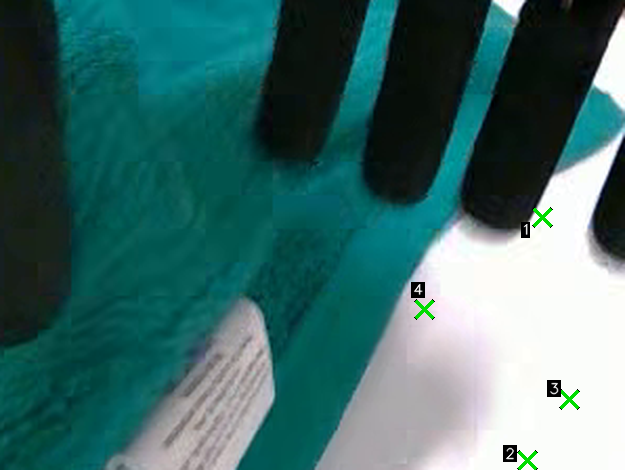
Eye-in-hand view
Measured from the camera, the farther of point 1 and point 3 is point 1.
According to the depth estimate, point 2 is 201 mm from the camera.
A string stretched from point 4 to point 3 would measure 49 mm.
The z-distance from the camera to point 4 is 223 mm.
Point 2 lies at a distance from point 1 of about 120 mm.
